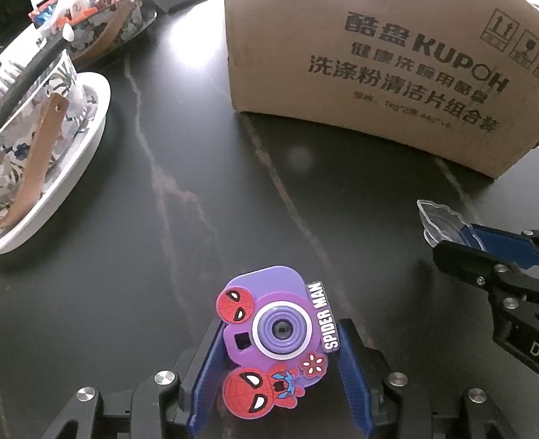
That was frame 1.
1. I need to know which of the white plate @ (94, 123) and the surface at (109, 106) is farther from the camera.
The surface at (109, 106)
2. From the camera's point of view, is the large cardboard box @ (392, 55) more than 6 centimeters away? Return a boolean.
True
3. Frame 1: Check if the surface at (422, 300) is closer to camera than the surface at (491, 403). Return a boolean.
False
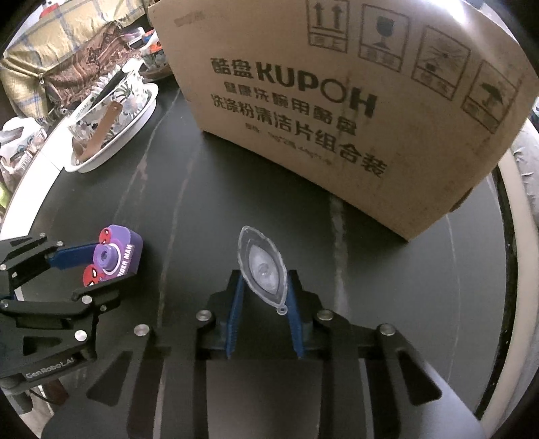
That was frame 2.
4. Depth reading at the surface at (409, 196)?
10 centimeters
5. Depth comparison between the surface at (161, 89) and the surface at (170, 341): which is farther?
The surface at (161, 89)
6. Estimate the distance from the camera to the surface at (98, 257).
12 centimeters
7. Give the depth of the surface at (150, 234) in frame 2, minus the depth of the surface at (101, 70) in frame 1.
-10 centimeters
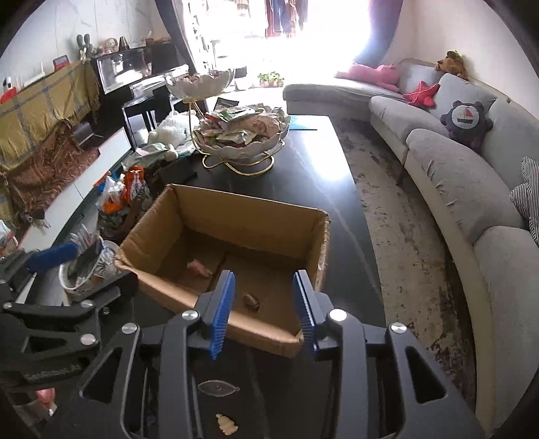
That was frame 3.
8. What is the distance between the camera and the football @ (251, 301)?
30 centimeters
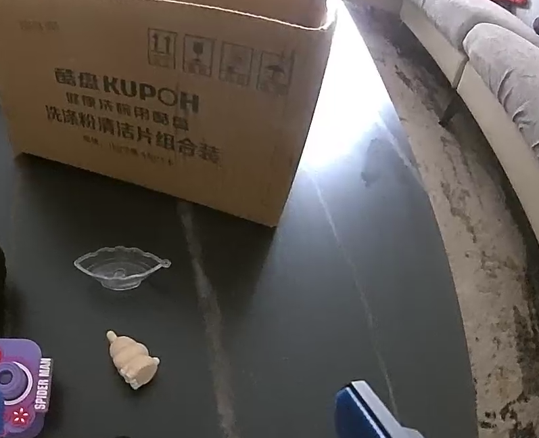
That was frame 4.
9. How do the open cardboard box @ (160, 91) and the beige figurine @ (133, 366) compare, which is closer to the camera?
The beige figurine
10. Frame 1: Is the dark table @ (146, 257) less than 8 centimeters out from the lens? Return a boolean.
False
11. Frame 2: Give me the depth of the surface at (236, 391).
10 centimeters
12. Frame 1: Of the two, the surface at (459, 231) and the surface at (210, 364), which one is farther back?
The surface at (459, 231)
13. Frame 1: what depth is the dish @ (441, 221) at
15 centimeters
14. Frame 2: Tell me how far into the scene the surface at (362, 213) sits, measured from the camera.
14 centimeters
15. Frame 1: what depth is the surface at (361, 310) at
14 centimeters
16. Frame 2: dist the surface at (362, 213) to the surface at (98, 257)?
20 centimeters
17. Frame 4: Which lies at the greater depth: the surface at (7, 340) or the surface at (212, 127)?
The surface at (212, 127)
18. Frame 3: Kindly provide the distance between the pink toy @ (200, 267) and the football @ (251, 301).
11 centimeters
